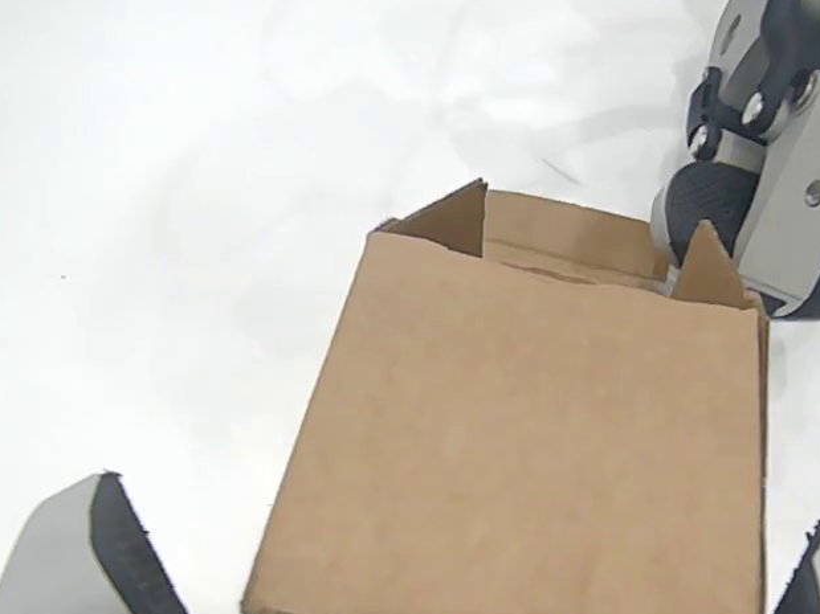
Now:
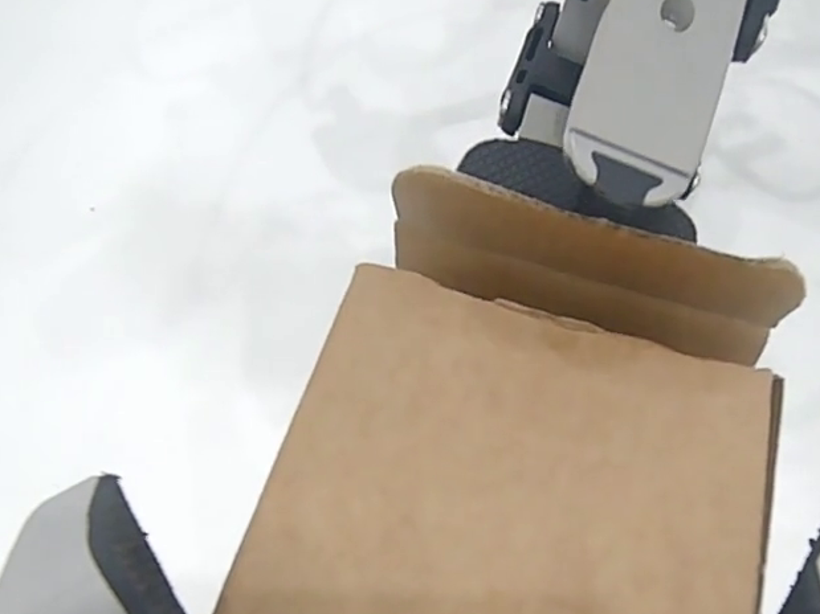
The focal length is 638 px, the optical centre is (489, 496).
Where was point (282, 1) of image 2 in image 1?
[272, 49]
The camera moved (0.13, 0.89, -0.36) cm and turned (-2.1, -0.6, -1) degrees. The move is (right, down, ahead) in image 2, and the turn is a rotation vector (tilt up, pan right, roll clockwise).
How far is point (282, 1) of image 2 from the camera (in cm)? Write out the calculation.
Same point in image 1: (272, 49)
Lens distortion: too large to triangulate
Depth by eye ~ 27.5 cm
